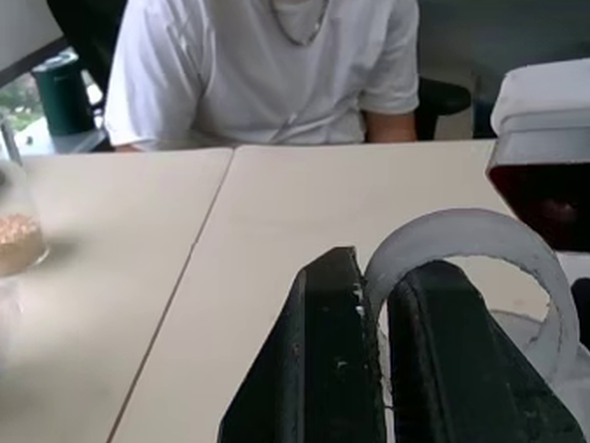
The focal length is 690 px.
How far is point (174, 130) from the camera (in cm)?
98.6
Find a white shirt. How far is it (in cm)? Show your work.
Pixel: (207, 74)
Opposite edges: (123, 23), (417, 23)
Apparent span = 417 - 123 = 294 px
Actual span: about 40.9 cm
Distance = focal length * actual span / apparent span = 690 * 40.9 / 294 = 96.0 cm
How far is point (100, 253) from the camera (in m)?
0.571
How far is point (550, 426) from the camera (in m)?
0.065
